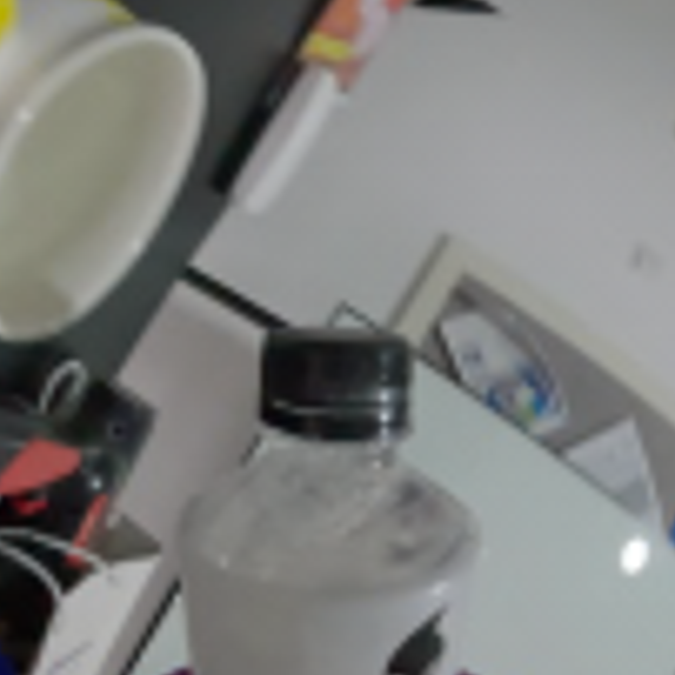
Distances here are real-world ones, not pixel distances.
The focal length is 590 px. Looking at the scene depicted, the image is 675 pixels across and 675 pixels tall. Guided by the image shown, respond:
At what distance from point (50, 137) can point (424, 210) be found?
1.214 m

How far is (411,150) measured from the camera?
4.327 ft

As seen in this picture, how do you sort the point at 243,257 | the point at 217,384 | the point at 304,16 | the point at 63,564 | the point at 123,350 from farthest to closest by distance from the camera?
the point at 243,257, the point at 217,384, the point at 123,350, the point at 304,16, the point at 63,564

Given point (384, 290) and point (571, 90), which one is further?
point (571, 90)

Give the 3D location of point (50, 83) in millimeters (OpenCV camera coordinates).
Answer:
(-51, -49, 91)

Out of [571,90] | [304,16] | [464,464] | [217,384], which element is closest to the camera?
[304,16]

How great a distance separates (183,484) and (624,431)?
98.4 centimetres

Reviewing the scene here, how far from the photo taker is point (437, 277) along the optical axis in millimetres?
1248

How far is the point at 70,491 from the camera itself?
337 millimetres

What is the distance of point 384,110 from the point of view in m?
1.334

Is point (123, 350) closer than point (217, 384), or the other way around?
point (123, 350)

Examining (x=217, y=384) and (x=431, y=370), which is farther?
(x=217, y=384)

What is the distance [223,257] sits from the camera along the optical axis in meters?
1.244

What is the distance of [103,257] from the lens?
0.159 metres

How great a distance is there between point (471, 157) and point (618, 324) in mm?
522

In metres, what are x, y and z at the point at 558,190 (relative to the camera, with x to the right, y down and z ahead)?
(0.531, -0.374, 1.328)

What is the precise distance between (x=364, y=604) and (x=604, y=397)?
1292mm

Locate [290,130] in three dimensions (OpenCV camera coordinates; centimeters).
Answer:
(-3.4, -16.0, 42.8)

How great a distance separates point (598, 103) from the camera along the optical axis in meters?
1.382

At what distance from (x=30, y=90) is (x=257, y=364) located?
110.6 cm

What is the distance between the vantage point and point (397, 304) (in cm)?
125.5

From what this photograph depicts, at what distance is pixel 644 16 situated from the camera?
4.801 feet

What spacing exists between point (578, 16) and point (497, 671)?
1698mm
